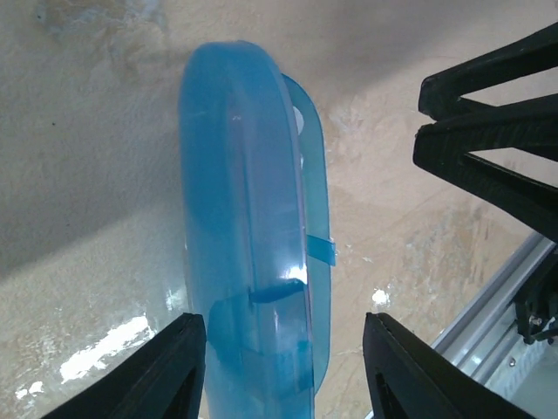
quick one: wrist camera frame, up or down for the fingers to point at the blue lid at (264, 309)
up

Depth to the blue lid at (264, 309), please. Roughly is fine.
roughly 9 centimetres

